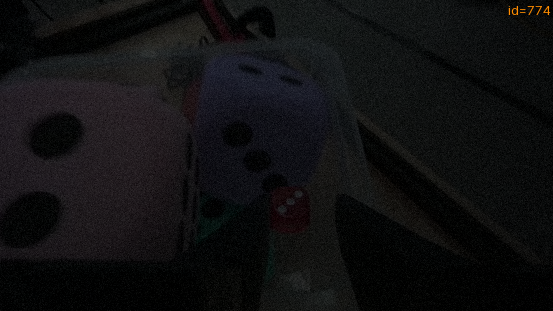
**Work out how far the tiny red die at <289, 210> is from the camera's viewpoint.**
4.4 inches.

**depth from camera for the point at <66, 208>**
3.4 inches.

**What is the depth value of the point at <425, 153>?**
48.4 inches.

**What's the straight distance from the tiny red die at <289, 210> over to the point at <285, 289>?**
6.6 inches.

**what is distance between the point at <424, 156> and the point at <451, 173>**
4.8 inches.

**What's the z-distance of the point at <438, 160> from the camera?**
47.3 inches.

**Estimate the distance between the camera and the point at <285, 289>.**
9.8 inches.

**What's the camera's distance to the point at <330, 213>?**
11.2 inches.

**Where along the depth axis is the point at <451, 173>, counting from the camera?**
45.7 inches.

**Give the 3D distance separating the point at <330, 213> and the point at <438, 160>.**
44.0 inches.

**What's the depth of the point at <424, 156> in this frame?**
47.9 inches.

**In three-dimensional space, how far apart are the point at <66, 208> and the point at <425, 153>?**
53.1 inches.

